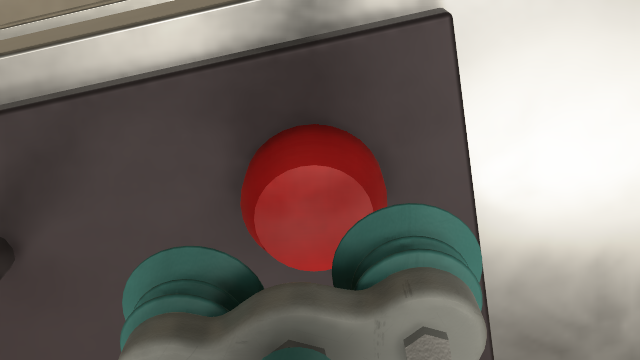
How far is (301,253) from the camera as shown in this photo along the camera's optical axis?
170 millimetres

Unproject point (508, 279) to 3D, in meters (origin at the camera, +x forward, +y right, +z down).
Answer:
(0.217, 0.069, 0.036)

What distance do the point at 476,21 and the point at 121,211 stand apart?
12.6 centimetres

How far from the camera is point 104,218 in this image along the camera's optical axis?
0.627ft

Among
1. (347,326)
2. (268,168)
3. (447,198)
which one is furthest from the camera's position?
(447,198)

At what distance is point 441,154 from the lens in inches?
7.22

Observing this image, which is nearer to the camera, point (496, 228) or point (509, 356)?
point (496, 228)

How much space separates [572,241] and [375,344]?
13.1 cm

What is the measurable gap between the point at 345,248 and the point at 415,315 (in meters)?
0.026

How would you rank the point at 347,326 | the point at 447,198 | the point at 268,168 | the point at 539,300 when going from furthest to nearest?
the point at 539,300
the point at 447,198
the point at 268,168
the point at 347,326

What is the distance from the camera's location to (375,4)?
0.176 meters

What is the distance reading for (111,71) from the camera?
184 millimetres

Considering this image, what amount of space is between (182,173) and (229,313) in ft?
0.267

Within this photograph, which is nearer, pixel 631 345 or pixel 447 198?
pixel 447 198

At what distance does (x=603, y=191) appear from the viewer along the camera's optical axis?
0.202 metres

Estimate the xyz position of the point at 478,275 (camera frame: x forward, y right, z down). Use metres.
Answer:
(0.129, 0.035, 0.021)

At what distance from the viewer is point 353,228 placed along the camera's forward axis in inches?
4.90

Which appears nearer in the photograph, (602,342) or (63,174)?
(63,174)

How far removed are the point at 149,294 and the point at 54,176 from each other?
0.272ft

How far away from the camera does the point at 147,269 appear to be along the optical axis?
0.127m

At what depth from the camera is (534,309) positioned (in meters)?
0.222

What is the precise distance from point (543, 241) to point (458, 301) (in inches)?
4.73

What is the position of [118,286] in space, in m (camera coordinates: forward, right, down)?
(0.202, -0.069, 0.036)
